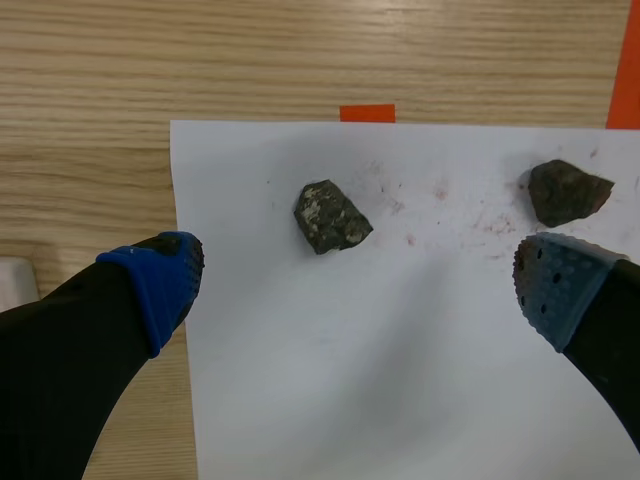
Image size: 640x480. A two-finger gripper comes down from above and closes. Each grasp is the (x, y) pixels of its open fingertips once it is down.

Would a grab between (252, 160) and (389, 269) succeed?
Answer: Yes

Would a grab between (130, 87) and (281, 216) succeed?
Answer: No

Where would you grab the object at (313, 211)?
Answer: [[298, 253], [363, 184]]

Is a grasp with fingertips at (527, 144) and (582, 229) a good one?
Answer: Yes

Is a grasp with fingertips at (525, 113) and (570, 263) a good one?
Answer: Yes

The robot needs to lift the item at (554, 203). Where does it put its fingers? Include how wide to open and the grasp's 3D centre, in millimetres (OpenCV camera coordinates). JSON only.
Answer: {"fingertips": [[534, 252], [576, 130]], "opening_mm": 48, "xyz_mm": [89, -20, 150]}

